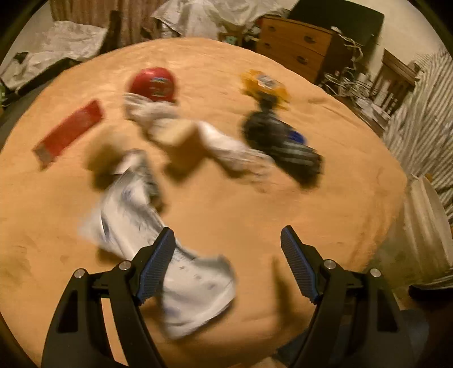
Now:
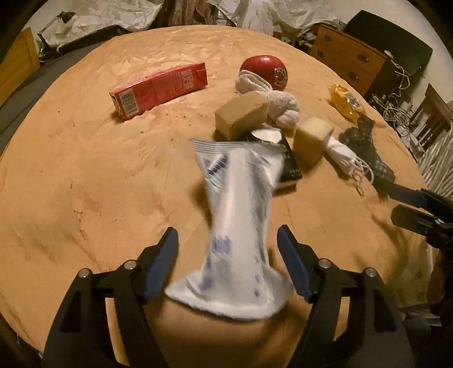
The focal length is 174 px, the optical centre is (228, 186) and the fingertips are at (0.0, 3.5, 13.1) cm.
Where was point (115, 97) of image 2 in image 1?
[33, 152]
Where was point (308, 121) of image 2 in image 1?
[171, 127]
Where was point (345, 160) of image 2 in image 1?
[224, 154]
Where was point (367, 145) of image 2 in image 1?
[268, 128]
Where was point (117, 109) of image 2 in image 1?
[38, 161]
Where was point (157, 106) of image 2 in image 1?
[64, 150]
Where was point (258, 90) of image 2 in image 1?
[134, 108]
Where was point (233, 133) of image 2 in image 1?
[96, 168]
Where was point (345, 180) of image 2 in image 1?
[236, 178]
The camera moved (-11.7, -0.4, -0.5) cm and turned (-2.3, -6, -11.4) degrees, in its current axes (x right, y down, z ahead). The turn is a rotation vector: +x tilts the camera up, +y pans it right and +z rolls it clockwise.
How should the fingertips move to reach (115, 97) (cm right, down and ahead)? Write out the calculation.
Match in image 1: (33, 152)
Lens distortion: too large to triangulate
Depth by eye ≈ 15.0 cm
Right of the camera ≈ -13.2 cm
Down from the camera ≈ -10.3 cm
From the fingertips = (right, down, depth) - fingertips = (-13.2, -10.3, 15.0) - (0.0, 3.5, 13.1) = (-13.2, -13.8, 1.9) cm
Between the fingers? no
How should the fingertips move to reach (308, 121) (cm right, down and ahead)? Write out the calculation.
Match in image 1: (171, 127)
Lens distortion: too large to triangulate
Depth by eye ≈ 16.1 cm
Right of the camera ≈ 8.4 cm
Down from the camera ≈ -6.9 cm
From the fingertips = (right, down, depth) - fingertips = (8.4, -6.9, 16.1) - (0.0, 3.5, 13.1) = (8.4, -10.4, 3.0) cm
Between the fingers? no
